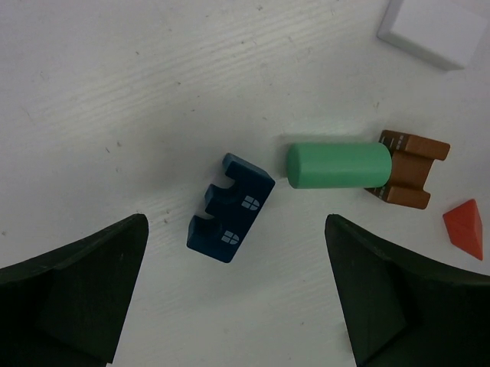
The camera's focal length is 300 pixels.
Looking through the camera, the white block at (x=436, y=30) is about 0.18 m away.
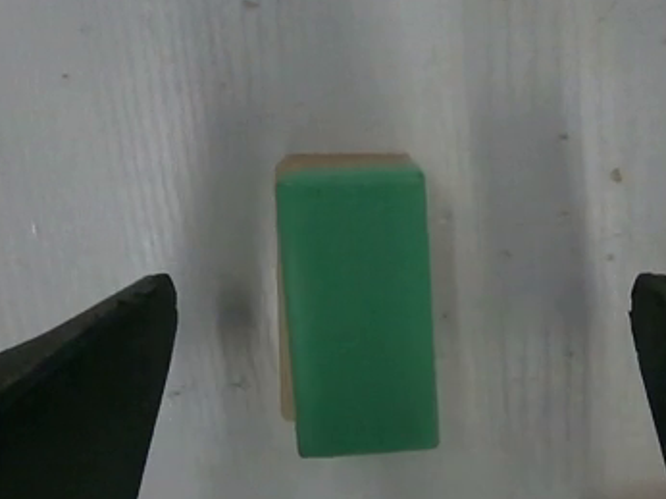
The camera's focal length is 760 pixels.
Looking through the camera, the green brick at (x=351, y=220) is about 0.15 m away.
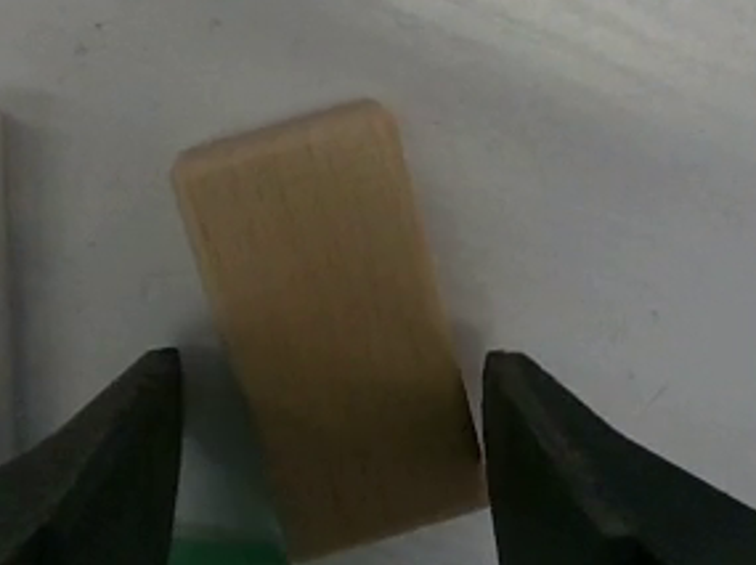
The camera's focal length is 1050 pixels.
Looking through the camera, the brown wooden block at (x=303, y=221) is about 0.14 m away.
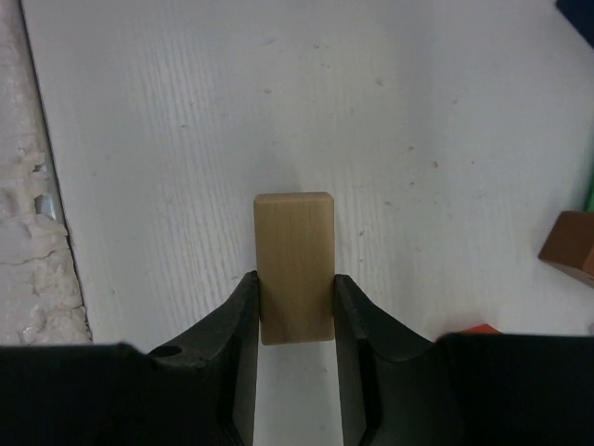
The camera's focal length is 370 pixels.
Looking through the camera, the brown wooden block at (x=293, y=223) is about 0.14 m away.
